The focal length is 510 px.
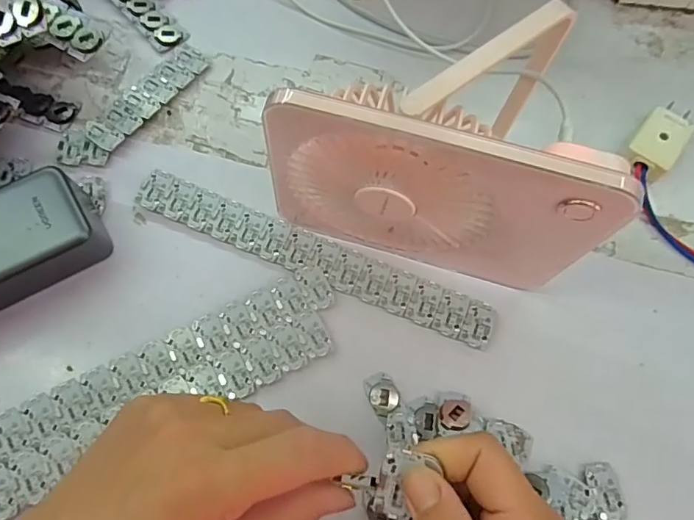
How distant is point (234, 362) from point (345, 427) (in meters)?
0.078

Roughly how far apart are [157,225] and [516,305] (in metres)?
0.245

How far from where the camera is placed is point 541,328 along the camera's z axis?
332mm

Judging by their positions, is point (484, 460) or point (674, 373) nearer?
point (484, 460)

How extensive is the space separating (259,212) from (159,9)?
0.201m

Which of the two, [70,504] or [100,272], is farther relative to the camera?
[100,272]

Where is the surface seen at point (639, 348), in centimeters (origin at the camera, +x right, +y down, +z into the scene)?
(18.7, 5.7, 33.6)

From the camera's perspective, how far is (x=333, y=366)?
317 millimetres

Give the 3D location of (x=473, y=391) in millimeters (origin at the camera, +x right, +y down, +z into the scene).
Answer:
(77, 80, 316)

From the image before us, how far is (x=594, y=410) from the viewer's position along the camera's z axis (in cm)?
31.8

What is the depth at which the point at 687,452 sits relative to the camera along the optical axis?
1.028 ft

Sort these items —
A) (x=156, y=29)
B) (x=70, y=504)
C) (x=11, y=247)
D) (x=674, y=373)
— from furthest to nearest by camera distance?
(x=156, y=29), (x=674, y=373), (x=11, y=247), (x=70, y=504)

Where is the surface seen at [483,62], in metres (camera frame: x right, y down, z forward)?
(0.063, -0.092, 0.241)

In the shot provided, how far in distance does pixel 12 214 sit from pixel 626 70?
0.450 metres

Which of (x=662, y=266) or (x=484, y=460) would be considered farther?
(x=662, y=266)

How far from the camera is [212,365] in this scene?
0.311m

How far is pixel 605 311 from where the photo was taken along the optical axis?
34.2 cm

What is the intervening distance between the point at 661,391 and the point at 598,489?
0.077m

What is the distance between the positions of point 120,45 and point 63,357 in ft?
0.810

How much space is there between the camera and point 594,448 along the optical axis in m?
0.310

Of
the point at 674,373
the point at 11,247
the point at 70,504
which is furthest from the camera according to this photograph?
the point at 674,373

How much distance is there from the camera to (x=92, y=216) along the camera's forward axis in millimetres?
338

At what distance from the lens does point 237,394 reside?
12.06 inches
